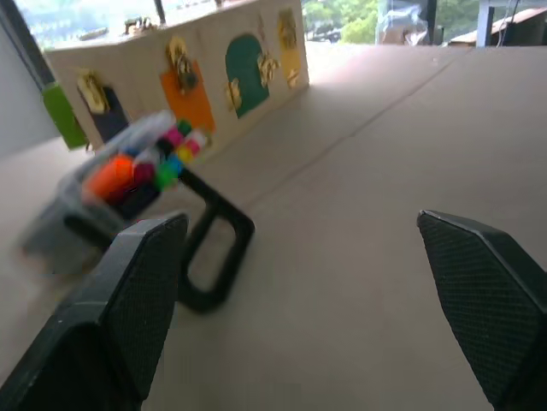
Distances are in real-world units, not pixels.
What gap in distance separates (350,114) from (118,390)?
0.37 meters

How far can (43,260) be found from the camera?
19.9 cm

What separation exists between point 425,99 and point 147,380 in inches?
15.58

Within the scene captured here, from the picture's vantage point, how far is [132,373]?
0.06 meters

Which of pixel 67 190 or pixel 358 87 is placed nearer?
pixel 67 190

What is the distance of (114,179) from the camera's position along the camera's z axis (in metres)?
0.15

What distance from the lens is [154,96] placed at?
0.28m

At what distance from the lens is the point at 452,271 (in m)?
0.08

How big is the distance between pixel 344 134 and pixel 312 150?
0.04m

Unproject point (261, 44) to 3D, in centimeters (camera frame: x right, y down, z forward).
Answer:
(-1.5, -18.8, 38.8)

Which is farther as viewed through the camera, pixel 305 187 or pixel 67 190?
pixel 305 187

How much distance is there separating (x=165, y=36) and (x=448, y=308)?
288 millimetres

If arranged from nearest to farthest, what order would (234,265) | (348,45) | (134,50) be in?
(234,265) < (134,50) < (348,45)

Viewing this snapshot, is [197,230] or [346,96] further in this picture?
[346,96]

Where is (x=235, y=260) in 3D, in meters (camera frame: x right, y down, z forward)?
(-0.023, 0.032, 0.202)

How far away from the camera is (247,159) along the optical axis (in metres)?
0.34

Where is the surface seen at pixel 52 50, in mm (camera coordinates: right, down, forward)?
(-201, -143, 303)

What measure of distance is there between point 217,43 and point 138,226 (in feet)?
0.96

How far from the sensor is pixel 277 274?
197 mm

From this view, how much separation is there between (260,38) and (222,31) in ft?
0.22

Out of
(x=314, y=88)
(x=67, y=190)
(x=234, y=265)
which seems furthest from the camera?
(x=314, y=88)

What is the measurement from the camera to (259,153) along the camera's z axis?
342 millimetres

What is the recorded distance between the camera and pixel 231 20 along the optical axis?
34.0cm
